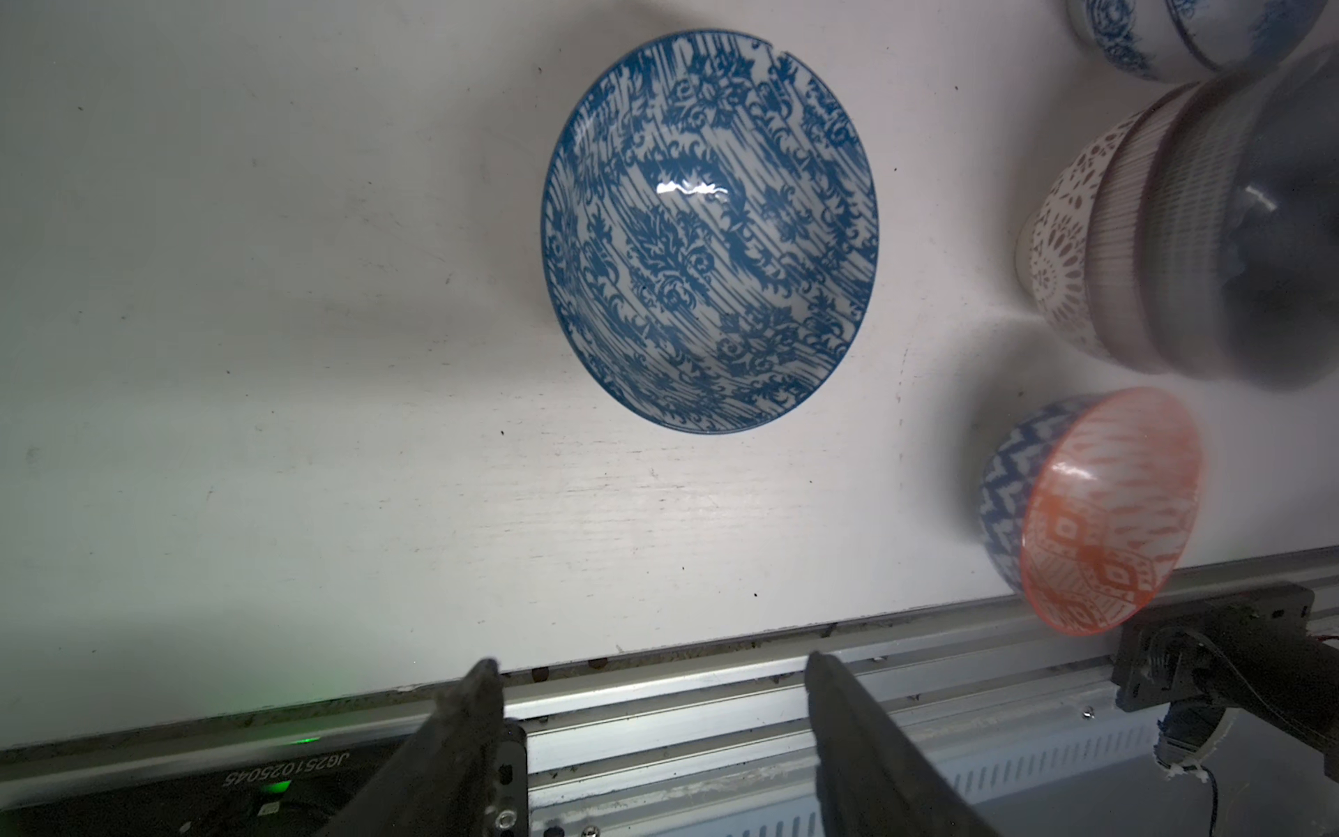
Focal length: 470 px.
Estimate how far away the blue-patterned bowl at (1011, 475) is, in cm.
21.9
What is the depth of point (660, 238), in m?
0.20
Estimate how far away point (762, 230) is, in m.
0.20
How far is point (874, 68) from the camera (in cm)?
21.5
